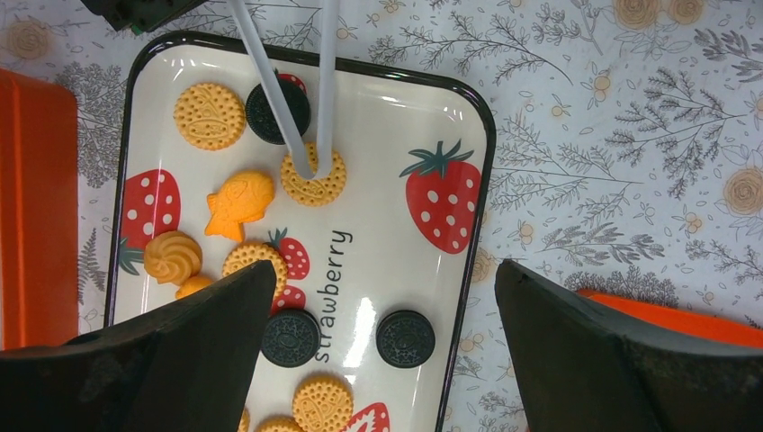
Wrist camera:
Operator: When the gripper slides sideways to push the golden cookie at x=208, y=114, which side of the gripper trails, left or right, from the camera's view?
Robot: Right
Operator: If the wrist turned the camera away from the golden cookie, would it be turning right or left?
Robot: Right
